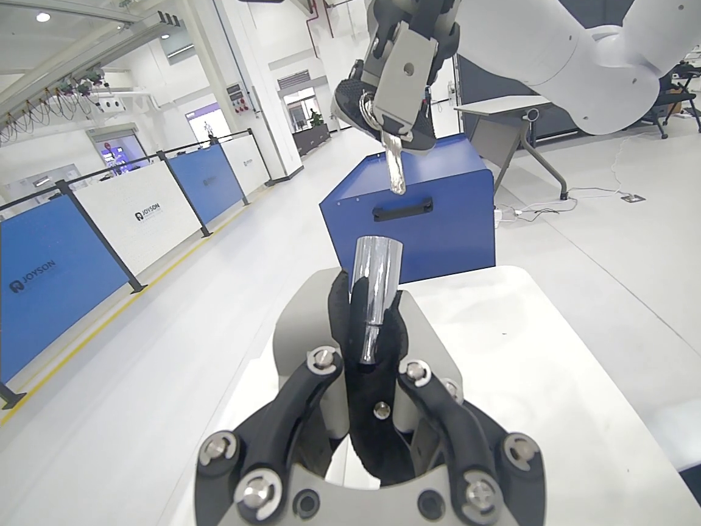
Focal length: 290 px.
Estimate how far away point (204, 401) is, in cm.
140.9
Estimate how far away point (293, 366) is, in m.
0.090
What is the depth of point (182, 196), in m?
3.791
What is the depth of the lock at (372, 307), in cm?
11.8
